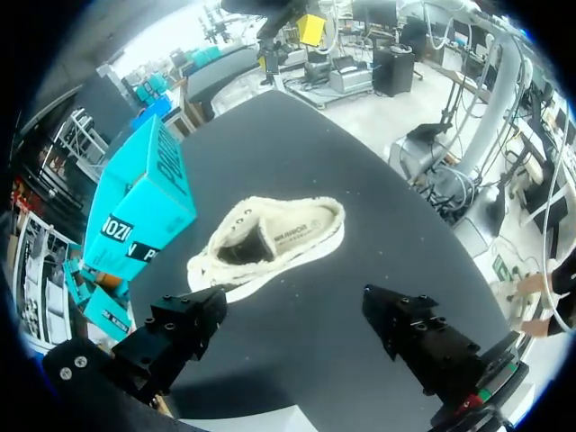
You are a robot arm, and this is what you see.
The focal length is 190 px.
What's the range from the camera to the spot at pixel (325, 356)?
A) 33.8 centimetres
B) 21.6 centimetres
B
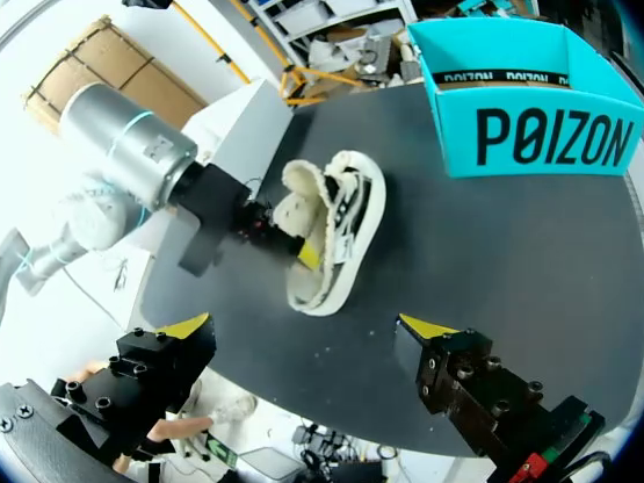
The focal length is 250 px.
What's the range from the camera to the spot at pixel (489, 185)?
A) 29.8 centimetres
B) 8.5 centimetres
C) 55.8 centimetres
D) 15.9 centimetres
A
